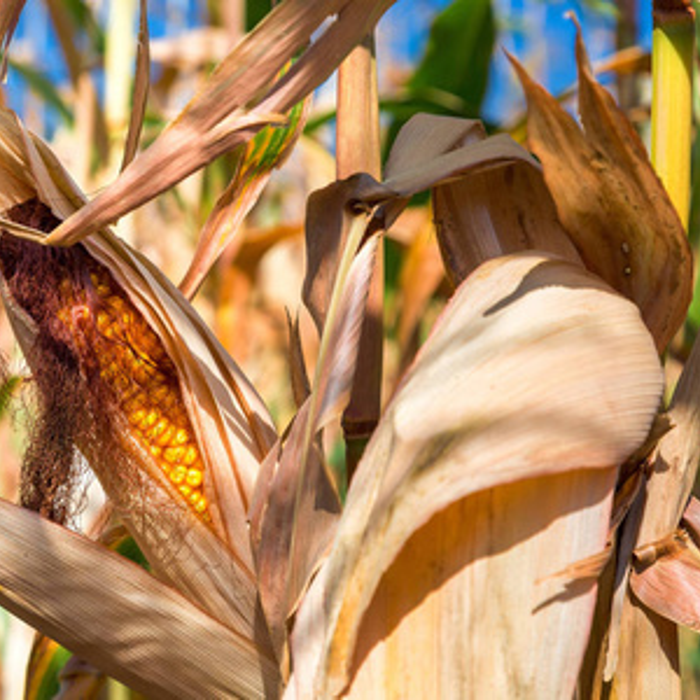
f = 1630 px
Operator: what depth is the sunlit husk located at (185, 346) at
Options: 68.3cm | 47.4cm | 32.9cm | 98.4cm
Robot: 68.3cm
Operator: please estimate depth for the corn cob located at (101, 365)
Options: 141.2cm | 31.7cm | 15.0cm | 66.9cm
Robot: 66.9cm
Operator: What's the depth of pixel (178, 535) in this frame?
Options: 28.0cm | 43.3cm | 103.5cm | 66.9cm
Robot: 66.9cm
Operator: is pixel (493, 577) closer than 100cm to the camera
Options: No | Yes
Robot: Yes
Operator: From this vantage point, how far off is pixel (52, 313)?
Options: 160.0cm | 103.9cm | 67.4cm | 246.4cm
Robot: 67.4cm
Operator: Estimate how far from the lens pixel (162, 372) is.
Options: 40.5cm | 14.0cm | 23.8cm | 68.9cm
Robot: 68.9cm
